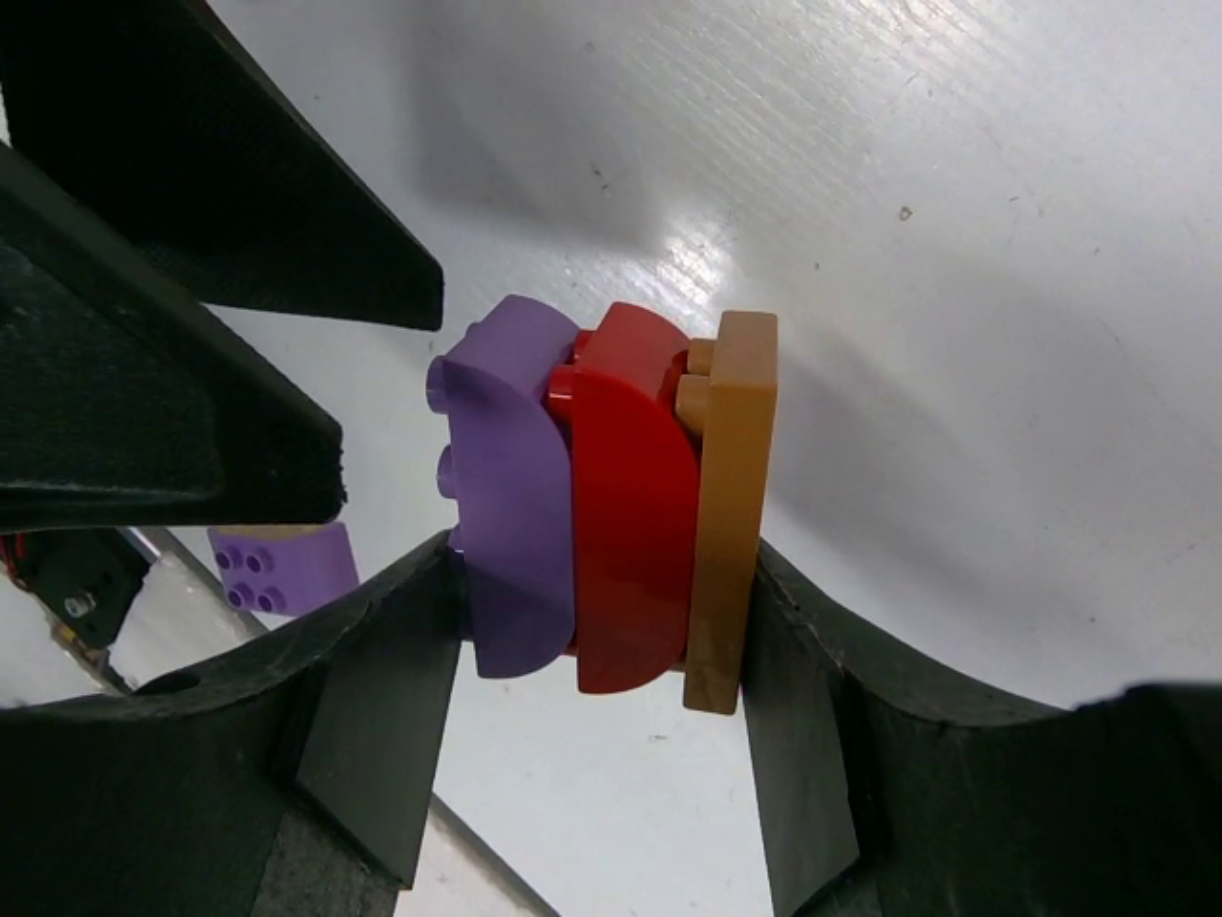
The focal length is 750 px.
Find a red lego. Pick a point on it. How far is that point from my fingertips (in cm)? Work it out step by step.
Where the fingertips would meet: pixel (599, 547), depth ≈ 14.9 cm
Red lego: pixel (634, 457), depth ≈ 11.0 cm
Ahead = object depth - fingertip depth = 11.0 - 14.9 = -3.9 cm
Right of the fingertips ≈ 0.7 cm
Down from the fingertips ≈ -1.8 cm
Straight-line distance = sqrt(ahead^2 + right^2 + down^2) = sqrt((-3.9)^2 + 0.7^2 + (-1.8)^2) = 4.4 cm
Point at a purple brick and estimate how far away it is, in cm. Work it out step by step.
Pixel: (291, 572)
Opposite edges: (219, 572), (353, 569)
Size in pixels = sqrt((353 - 219)^2 + (572 - 569)^2) = 134 px
Real size ≈ 5.3 cm
Depth = focal length * real size / size in pixels = 750 * 5.3 / 134 = 29.7 cm
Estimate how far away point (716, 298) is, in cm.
19.4
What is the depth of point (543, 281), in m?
0.212
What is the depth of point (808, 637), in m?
0.091
